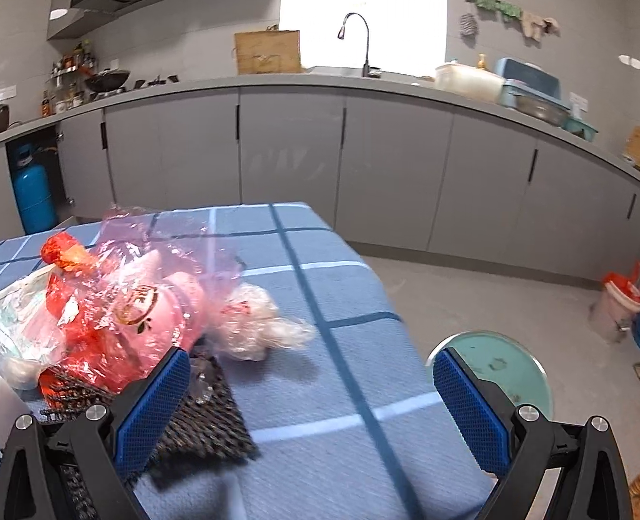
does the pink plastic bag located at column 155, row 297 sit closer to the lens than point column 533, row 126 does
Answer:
Yes
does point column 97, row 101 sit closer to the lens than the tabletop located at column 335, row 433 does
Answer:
No
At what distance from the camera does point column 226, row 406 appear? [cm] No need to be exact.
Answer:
It's 18 centimetres away.
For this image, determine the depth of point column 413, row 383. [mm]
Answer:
The camera is 225 millimetres from point column 413, row 383.
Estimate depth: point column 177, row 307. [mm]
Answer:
The camera is 179 millimetres from point column 177, row 307.
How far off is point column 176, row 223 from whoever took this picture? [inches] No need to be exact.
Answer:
Approximately 18 inches.
